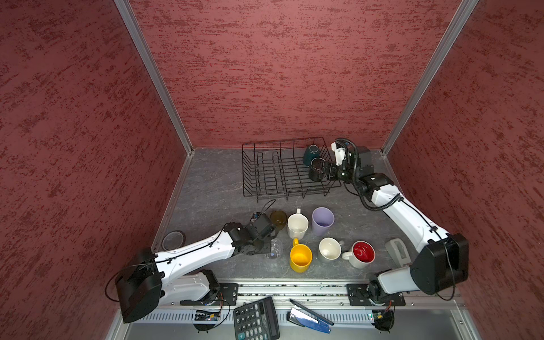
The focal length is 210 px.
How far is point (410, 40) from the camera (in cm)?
82.1
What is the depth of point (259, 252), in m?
0.715
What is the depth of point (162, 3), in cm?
72.6
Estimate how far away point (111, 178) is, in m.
0.690
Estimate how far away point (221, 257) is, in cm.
54.2
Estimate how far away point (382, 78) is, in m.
0.937
